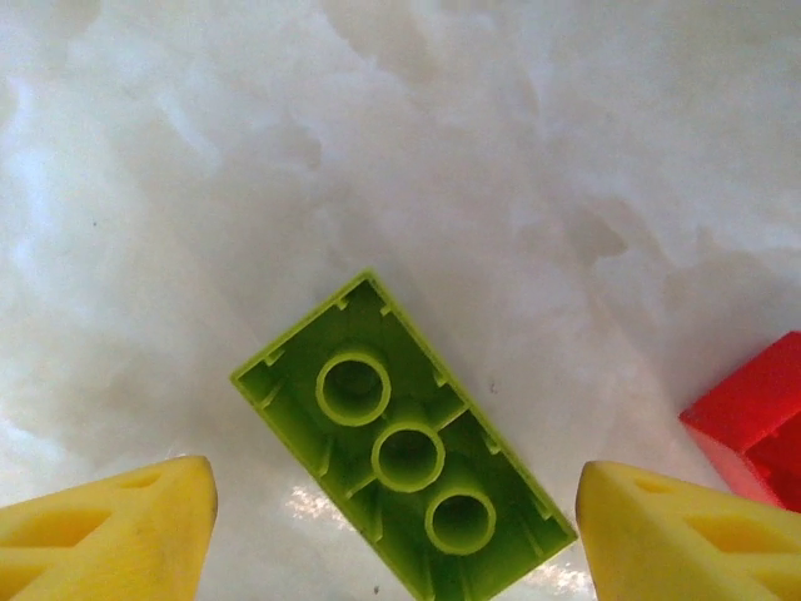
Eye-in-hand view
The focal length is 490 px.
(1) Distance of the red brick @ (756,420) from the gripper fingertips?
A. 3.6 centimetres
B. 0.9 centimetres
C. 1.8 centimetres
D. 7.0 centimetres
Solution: D
